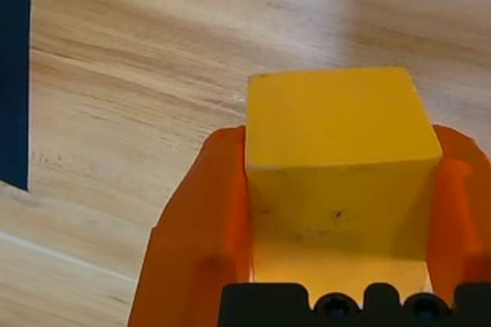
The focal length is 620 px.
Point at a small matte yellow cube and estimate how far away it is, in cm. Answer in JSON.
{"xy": [340, 144], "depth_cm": 13.0}
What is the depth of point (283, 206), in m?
0.131
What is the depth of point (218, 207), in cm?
11.4
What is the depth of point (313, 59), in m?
0.212
